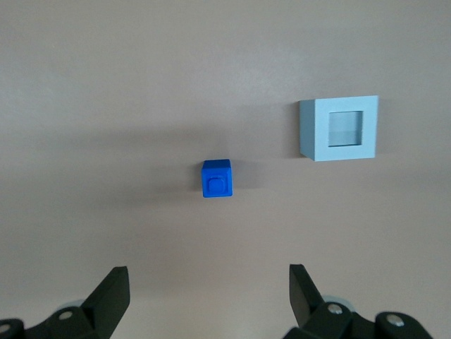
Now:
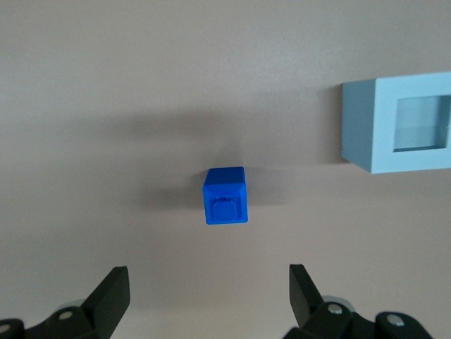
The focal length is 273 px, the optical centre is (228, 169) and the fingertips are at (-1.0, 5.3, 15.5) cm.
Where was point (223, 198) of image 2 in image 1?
[215, 177]
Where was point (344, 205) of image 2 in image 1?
[302, 188]
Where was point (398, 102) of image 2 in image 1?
[330, 114]
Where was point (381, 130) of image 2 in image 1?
[320, 132]
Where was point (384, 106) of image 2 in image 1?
[321, 117]
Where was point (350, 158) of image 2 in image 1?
[304, 153]
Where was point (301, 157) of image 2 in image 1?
[271, 152]
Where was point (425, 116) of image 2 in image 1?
[349, 124]
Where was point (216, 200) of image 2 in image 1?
[211, 178]
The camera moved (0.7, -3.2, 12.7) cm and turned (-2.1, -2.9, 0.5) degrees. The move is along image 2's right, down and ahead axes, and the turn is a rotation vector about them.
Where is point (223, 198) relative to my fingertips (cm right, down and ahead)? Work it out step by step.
Match in image 1: (215, 177)
Lens distortion: small
Corrected for the turn = (215, 177) rotated by (2.1, 2.9, -0.5) degrees = (229, 167)
Parallax in y = 167 − 198 = -31 px
Pixels from centre = 167 − 169 = -2 px
Depth = (focal length × move down − pixels from centre × move ahead) / parallax = (273 × (-3.2) − (-2) × 12.7) / (-31) = (-873.6 − (-25.4)) / (-31) = -848.2 / (-31) = 27.4 cm
Right of the camera = (x − centre x) × depth / focal length = (223 − 228) × 27.4 / 273 = -0.5 cm
Down from the camera = (y − centre y) × depth / focal length = (198 − 169) × 27.4 / 273 = 2.9 cm
Offset = (right, down, depth) − fingertips = (-0.5, 2.9, 27.4) − (-1.0, 5.3, 15.5) = (0.5, -2.4, 11.9) cm
Would the fingertips close on that exact spot? no
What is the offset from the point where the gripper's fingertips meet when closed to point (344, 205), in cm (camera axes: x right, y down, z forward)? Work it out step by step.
Match in image 1: (302, 188)
Lens distortion: small
Corrected for the turn = (302, 188) rotated by (2.1, 2.9, -0.5) degrees = (317, 177)
Parallax in y = 177 − 205 = -28 px
Pixels from centre = 177 − 169 = 8 px
Depth = (focal length × move down − pixels from centre × move ahead) / parallax = (273 × (-3.2) − 8 × 12.7) / (-28) = (-873.6 − 101.6) / (-28) = -975.2 / (-28) = 34.8 cm
Right of the camera = (x − centre x) × depth / focal length = (344 − 228) × 34.8 / 273 = 14.8 cm
Down from the camera = (y − centre y) × depth / focal length = (205 − 169) × 34.8 / 273 = 4.6 cm
Offset = (right, down, depth) − fingertips = (14.8, 4.6, 34.8) − (-1.0, 5.3, 15.5) = (15.8, -0.7, 19.3) cm
Would the fingertips close on that exact spot? no
